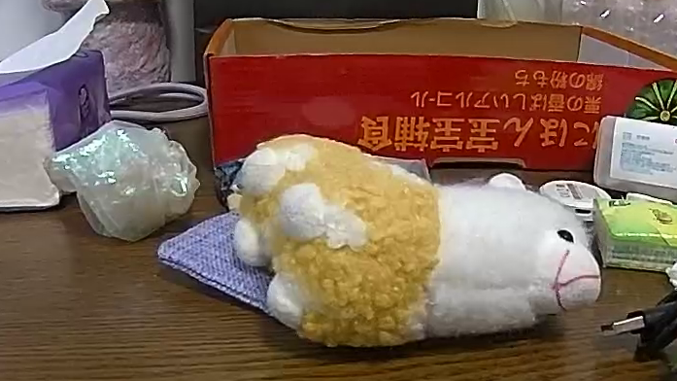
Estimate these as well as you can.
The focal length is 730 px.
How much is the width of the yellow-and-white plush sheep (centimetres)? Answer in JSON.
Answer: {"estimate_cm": 5.3}
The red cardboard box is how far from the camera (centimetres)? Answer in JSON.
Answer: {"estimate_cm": 40.4}
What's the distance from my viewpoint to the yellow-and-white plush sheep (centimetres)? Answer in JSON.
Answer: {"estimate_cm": 21.9}
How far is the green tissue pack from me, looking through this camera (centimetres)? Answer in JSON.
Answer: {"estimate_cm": 29.4}
